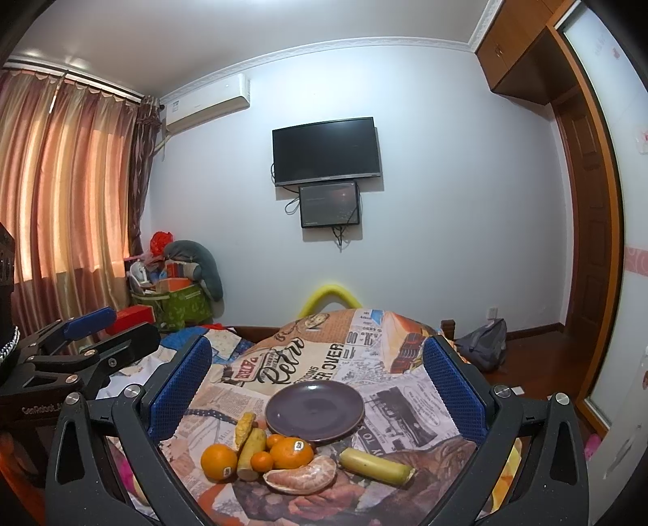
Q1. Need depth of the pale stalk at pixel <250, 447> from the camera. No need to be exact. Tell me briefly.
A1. It's about 1 foot away.

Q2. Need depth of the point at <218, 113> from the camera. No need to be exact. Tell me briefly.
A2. It's about 6 feet away.

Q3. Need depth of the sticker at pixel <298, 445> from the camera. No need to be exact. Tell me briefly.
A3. It's about 1 foot away.

